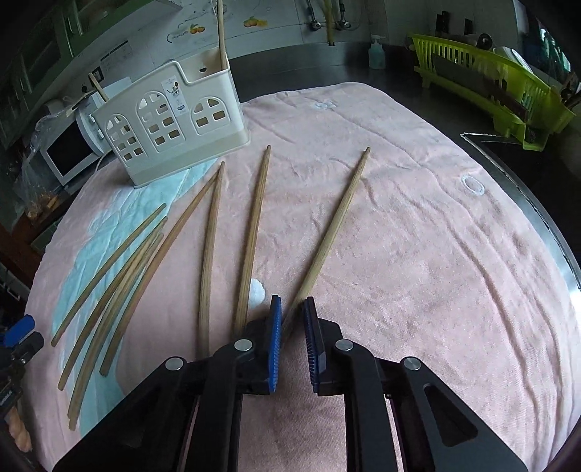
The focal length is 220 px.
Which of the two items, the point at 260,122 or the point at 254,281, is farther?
the point at 260,122

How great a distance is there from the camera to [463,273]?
11.8 centimetres

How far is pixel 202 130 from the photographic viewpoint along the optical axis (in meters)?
0.234

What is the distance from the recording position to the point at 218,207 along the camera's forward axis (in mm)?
196

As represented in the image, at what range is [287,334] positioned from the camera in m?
0.121

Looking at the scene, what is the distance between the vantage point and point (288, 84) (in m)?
0.534

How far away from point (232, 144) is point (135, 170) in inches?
5.88

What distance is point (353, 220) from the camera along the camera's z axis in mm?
161

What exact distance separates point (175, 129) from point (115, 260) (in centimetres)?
16.9

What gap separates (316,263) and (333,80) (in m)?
0.634

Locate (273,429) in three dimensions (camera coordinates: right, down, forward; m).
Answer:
(-0.008, 0.096, 0.089)

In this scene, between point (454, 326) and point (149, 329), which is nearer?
point (454, 326)

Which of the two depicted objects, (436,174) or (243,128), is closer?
(436,174)

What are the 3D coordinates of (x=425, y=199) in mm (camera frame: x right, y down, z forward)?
(115, -40, 160)

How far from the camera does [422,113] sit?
1.005 feet

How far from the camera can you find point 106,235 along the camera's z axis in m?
0.219

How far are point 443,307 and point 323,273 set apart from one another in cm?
8.1

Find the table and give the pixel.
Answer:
(545, 218)
